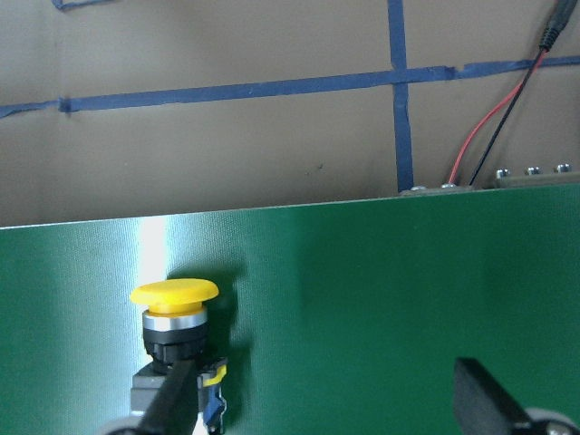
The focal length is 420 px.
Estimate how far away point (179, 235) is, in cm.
21.8
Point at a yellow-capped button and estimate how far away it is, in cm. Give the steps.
Pixel: (169, 298)
Edges: (131, 300), (216, 294)
Apparent span = sqrt((216 - 131)^2 + (300 - 294)^2) = 85 px
Actual span ≈ 4.0 cm
Distance from the camera = focal length * actual span / apparent span = 420 * 4.0 / 85 = 19.8 cm
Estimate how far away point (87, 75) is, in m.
0.305
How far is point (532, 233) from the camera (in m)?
0.199
